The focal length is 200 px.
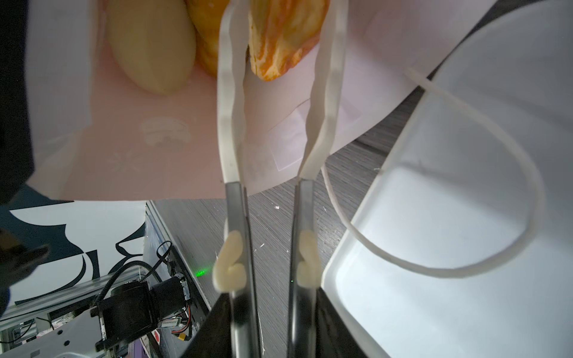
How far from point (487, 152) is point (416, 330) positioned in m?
0.12

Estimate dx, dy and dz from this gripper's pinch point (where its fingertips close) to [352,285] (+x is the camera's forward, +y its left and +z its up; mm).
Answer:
(79, -69, -35)

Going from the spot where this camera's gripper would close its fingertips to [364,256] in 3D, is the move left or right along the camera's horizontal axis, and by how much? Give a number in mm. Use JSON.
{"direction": "right", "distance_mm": 75}

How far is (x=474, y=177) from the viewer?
0.377 ft

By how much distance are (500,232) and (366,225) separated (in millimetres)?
71

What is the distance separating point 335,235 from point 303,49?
0.15 metres

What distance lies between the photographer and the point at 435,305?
0.13 m

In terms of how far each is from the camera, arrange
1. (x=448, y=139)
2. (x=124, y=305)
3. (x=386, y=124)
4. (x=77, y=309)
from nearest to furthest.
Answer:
(x=448, y=139), (x=386, y=124), (x=124, y=305), (x=77, y=309)

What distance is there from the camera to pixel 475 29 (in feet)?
0.36

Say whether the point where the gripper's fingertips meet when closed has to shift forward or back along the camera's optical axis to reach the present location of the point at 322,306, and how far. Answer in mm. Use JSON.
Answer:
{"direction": "back", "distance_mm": 19}

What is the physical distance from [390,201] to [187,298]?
1.442ft

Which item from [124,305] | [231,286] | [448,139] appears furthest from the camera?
[124,305]

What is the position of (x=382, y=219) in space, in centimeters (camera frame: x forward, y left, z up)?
(15.1, -8.2, -2.8)

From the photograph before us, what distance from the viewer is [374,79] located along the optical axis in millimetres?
147

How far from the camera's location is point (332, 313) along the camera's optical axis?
7.3cm

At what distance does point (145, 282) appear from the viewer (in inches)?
15.39

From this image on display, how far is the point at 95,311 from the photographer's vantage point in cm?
31.6

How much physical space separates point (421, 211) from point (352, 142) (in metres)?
0.07

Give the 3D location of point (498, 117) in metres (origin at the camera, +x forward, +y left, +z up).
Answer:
(0.106, -0.119, 0.032)

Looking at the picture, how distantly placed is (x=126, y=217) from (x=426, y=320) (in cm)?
72.1

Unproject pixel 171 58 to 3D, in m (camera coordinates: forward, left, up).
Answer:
(0.168, 0.086, 0.096)

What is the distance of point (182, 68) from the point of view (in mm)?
182

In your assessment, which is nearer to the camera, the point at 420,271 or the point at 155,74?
the point at 420,271

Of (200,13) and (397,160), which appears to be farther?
(200,13)

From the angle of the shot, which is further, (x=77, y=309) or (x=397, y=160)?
(x=77, y=309)

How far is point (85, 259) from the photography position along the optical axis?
58.1 cm

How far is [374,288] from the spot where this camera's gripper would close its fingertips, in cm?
10.9
